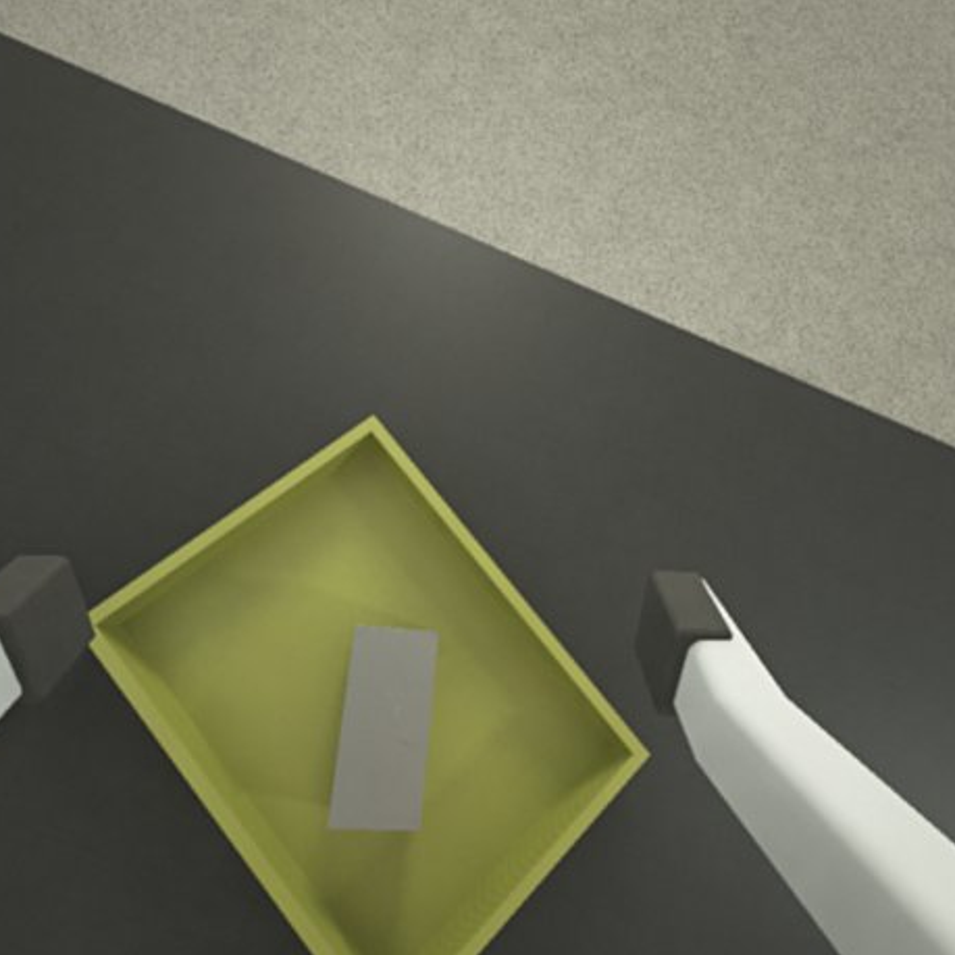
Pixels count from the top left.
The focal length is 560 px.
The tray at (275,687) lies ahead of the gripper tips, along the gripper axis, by 10.4 cm.
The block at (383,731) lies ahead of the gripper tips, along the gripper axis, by 8.2 cm.
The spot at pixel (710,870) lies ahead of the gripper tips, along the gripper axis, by 7.7 cm.
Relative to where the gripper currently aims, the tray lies 7.0 cm left and 13.8 cm down.
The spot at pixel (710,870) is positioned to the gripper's right.
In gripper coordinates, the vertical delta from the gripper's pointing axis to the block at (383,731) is 13.8 cm down.
